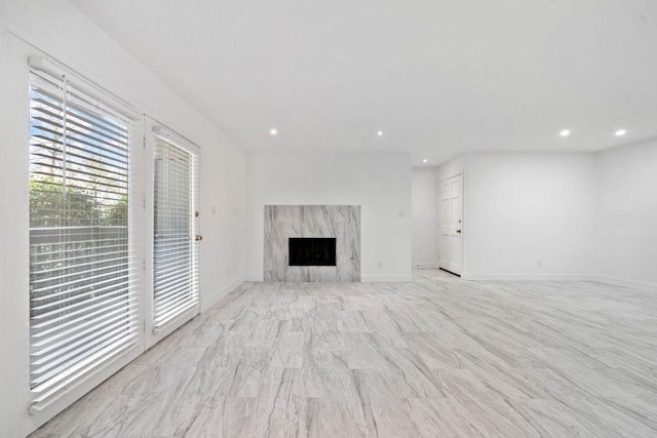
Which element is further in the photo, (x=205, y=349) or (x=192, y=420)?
(x=205, y=349)

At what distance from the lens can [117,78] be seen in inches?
93.7

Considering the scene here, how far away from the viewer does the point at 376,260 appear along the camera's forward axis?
20.0ft

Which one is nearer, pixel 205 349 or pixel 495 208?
pixel 205 349

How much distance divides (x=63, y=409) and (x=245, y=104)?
317cm

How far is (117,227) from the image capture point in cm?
237

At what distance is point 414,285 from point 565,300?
7.54 feet

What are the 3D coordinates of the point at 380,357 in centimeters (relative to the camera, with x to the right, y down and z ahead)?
(45, 121, 262)

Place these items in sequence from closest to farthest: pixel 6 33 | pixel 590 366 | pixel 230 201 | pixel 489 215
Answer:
pixel 6 33, pixel 590 366, pixel 230 201, pixel 489 215

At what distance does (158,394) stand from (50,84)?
207 centimetres

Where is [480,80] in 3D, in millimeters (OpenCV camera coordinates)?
(1515, -1378, 2977)

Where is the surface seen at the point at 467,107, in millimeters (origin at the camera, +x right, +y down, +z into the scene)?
(1718, -1382, 3699)

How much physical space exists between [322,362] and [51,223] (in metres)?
2.12

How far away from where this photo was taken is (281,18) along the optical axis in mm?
2086

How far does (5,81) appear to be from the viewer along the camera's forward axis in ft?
4.97

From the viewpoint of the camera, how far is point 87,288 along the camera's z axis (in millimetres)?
2051

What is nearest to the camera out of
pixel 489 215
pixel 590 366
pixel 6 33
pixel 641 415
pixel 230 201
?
pixel 6 33

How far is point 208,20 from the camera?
209cm

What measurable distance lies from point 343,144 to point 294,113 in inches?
67.2

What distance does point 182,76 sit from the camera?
9.55 feet

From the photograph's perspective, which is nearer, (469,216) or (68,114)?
(68,114)

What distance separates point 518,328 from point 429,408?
2102mm

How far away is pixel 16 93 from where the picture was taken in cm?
158
